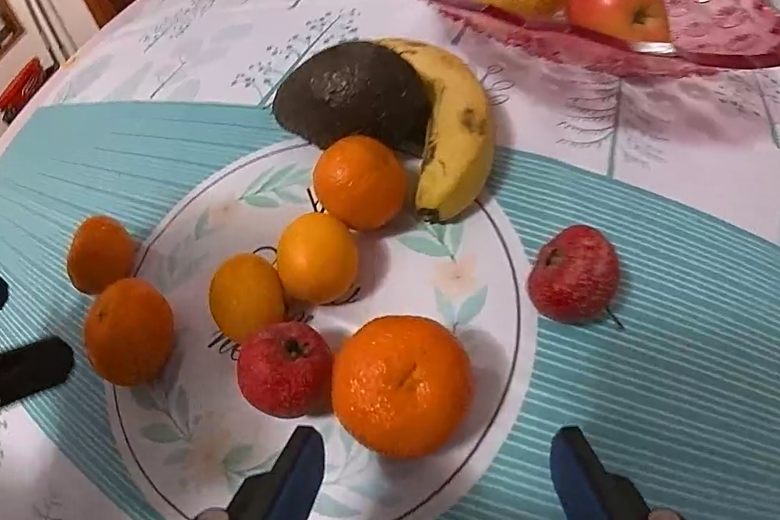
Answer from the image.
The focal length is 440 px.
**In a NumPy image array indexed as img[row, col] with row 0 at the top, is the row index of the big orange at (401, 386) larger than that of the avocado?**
yes

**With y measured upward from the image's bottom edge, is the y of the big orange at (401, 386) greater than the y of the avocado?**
no

